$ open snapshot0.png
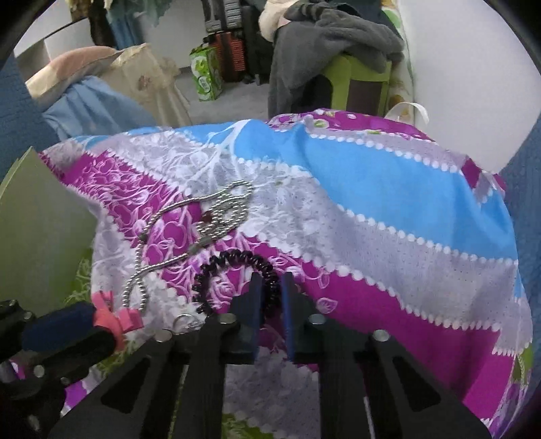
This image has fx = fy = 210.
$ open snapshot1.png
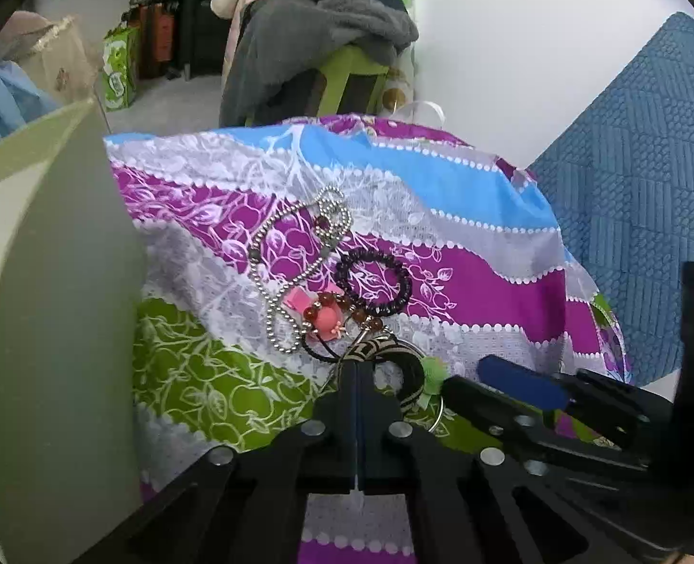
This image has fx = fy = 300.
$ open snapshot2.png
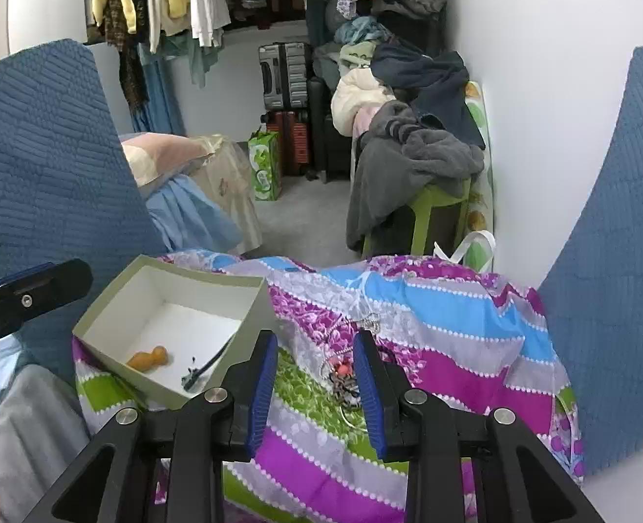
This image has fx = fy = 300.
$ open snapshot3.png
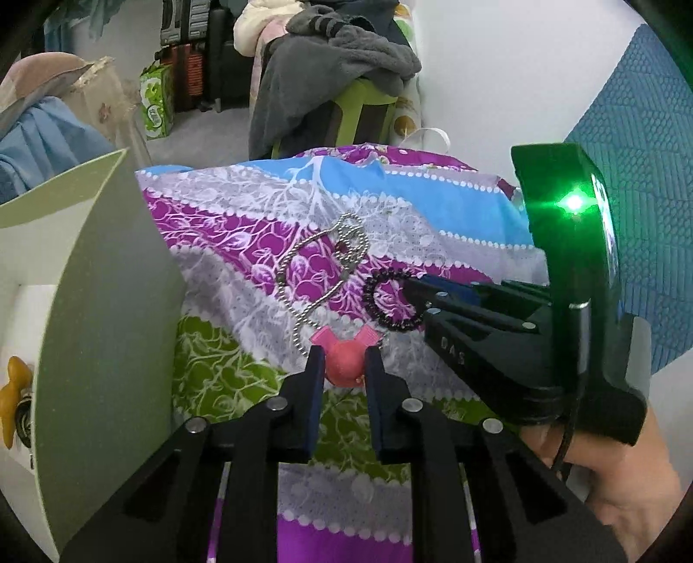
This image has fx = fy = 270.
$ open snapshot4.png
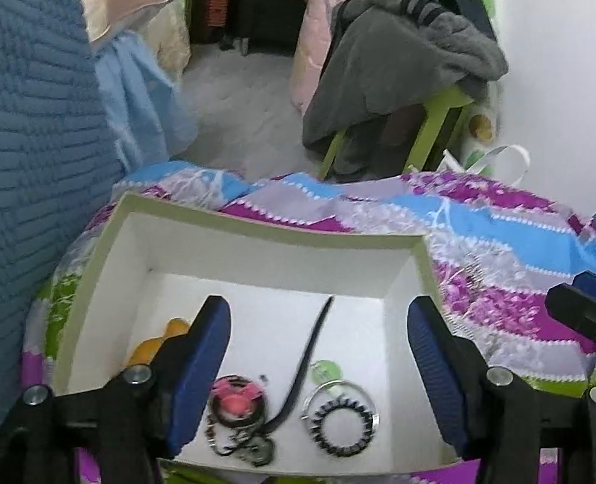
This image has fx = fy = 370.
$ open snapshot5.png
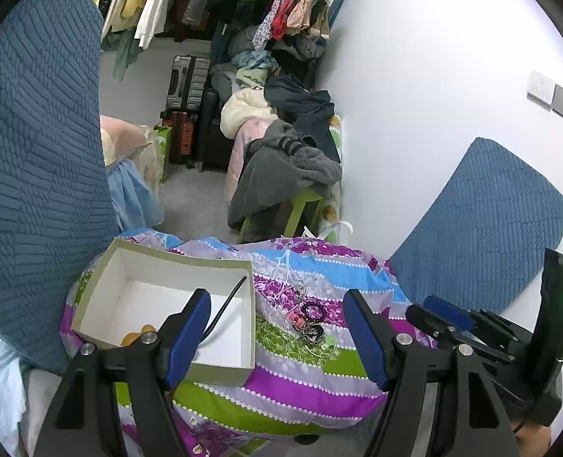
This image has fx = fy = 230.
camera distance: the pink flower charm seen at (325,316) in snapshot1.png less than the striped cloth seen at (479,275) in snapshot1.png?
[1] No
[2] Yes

2

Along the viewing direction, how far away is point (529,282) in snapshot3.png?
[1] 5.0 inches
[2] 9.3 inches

2

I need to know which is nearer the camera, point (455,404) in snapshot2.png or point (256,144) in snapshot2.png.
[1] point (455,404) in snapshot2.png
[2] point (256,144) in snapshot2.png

1

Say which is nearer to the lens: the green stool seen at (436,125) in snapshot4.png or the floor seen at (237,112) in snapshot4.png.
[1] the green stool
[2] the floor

1

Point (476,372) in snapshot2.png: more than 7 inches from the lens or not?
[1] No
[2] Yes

2

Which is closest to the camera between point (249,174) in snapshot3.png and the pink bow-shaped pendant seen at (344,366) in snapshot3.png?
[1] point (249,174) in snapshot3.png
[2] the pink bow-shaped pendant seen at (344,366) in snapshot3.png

2

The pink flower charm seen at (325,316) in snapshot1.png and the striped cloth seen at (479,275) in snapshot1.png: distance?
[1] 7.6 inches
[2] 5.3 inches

2

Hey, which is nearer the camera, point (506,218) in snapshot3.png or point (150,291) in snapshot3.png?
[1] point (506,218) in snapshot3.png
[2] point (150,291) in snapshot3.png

2

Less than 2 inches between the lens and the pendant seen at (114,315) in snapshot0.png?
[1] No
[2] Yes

1

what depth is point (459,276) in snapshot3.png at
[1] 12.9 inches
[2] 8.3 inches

2

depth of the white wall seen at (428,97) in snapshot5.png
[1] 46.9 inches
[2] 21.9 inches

2

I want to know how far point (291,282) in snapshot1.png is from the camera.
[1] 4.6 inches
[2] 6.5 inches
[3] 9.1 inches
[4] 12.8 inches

2

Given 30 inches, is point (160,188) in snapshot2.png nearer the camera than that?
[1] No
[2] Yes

2

